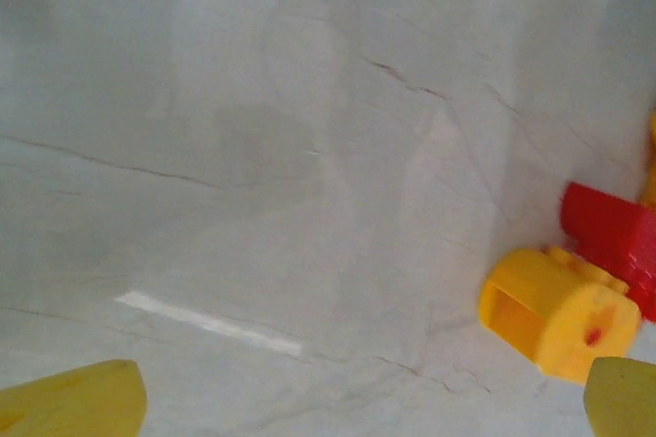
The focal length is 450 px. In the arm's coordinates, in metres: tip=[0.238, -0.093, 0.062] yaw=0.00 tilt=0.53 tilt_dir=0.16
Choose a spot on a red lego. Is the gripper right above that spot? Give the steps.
Red lego: at (621, 236)
Going straight down, the gripper lands at: (281, 284)
Error right in the image ≈ 0.116 m
Error up in the image ≈ -0.001 m
Image right, in the arm's axes = (cos(yaw), sin(yaw)) = (cos(0.00), sin(0.00)) = (1.000, 0.000)
Image up, in the arm's axes = (-sin(yaw), cos(yaw)) = (0.000, 1.000)
Move = error right · image right + error up · image up = 0.116 · (1.000, 0.000) + (-0.001) · (0.000, 1.000) = (0.116, -0.001) m
New position = tip + move = (0.238, -0.093) + (0.116, -0.001) = (0.354, -0.094) m
Distance to move = √(0.116² + (-0.001)²) = 0.116 m
Lined up (within 0.02 m)? 0.116 ≥ 0.02, so no
